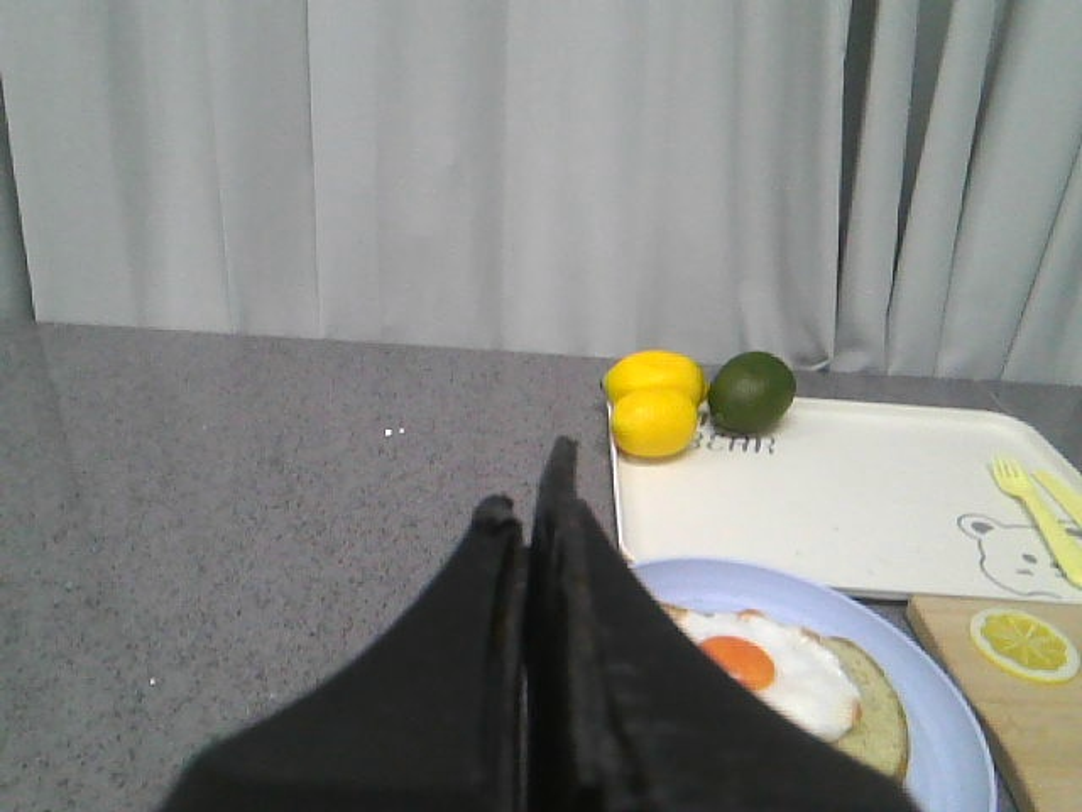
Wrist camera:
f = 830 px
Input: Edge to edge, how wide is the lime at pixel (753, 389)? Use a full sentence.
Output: The lime at pixel (753, 389) is approximately 6.2 centimeters in width.
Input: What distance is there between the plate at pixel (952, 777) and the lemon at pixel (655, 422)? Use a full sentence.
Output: From the plate at pixel (952, 777) to the lemon at pixel (655, 422) it is 31.1 centimeters.
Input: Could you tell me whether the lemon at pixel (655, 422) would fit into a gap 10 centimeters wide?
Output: Yes
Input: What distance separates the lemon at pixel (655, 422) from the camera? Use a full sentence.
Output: From the lens, the lemon at pixel (655, 422) is about 64.7 centimeters away.
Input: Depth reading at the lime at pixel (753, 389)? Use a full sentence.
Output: The z-distance from the camera to the lime at pixel (753, 389) is 68.9 centimeters.
